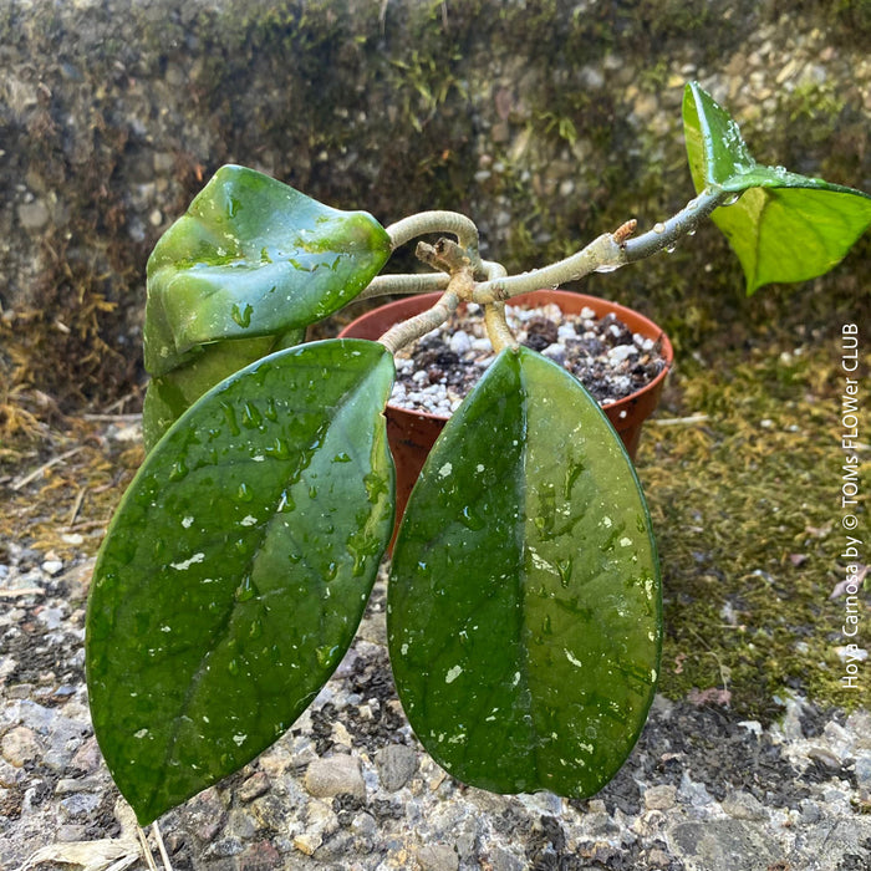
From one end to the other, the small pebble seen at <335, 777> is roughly 1.4 cm.
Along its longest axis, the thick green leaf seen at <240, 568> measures 10.1 cm.
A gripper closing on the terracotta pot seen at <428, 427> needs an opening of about 7.7 cm.
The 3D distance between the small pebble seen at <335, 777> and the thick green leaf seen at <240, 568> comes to 8.1 cm.
